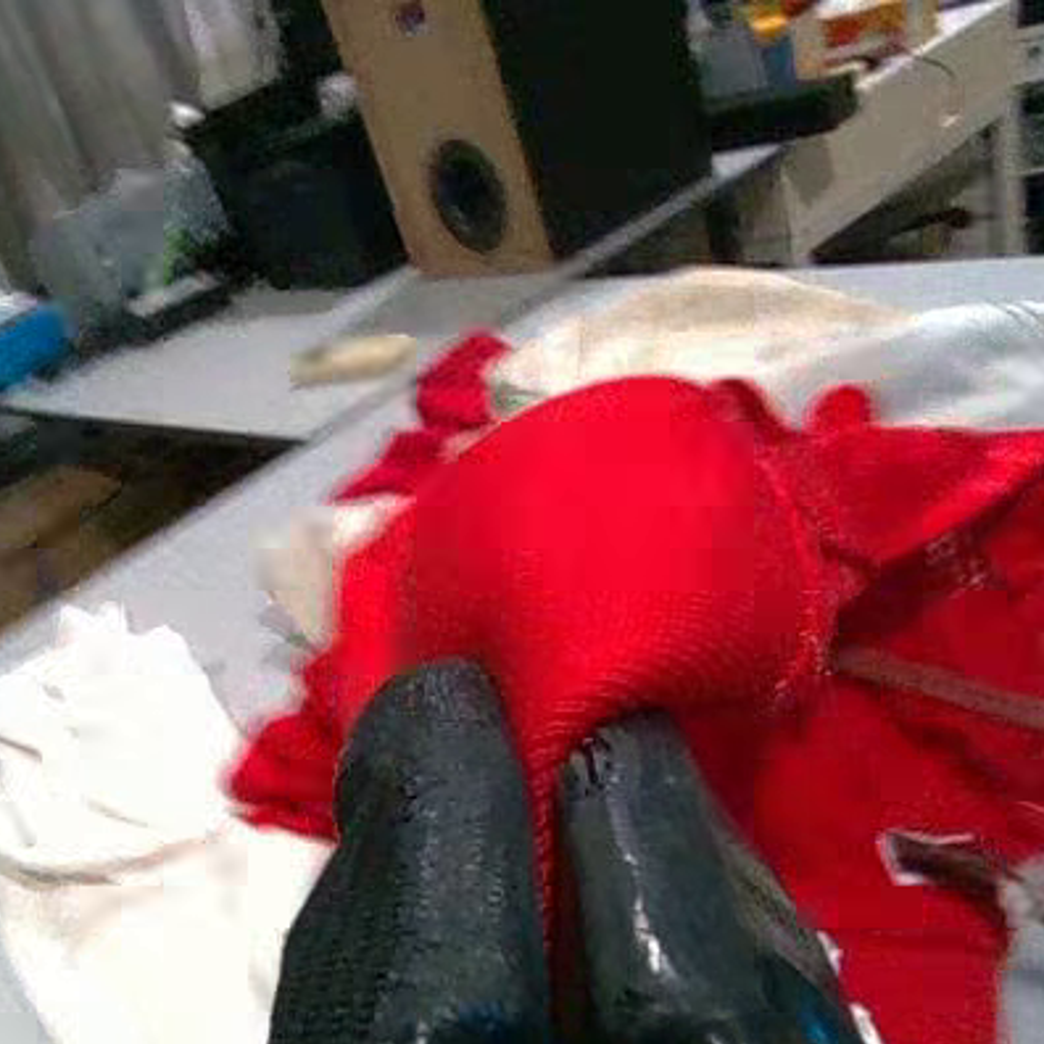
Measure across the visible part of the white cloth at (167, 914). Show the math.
Actual span ≈ 11.4 cm
Endpoints: (36, 1005), (288, 833)
Span in the image = √((288 − 36)² + (1005 − 833)²) = 305 px
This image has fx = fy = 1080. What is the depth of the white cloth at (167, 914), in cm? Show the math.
Distance from the camera = focal length × actual span / span in the image = 1080 × 11.4 / 305 = 40.4 cm
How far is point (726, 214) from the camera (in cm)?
111.3
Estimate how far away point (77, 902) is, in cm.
42.8
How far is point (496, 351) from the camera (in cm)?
71.4
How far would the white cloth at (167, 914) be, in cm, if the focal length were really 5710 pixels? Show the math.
Distance from the camera = focal length × actual span / span in the image = 5710 × 11.4 / 305 = 213.4 cm
